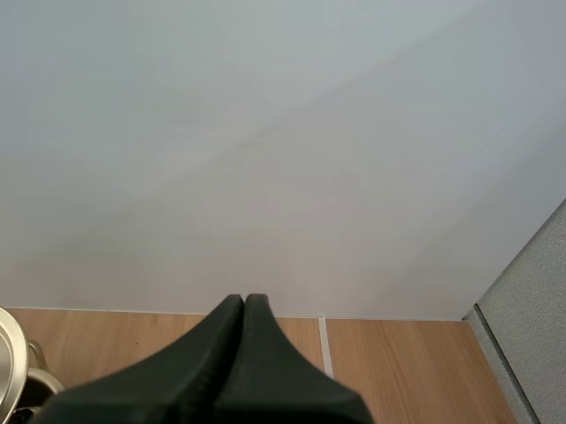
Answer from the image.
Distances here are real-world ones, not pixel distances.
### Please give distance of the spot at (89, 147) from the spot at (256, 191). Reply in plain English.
Approximately 179 mm.

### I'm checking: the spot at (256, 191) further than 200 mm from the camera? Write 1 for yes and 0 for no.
1

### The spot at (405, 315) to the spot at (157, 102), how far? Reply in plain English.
I'd say 514 mm.

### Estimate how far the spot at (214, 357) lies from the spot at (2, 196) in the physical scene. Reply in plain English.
446 mm or so.

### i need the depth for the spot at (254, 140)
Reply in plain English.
Estimated at 353 mm.

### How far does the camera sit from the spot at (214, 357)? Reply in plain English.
Depth: 71 mm.

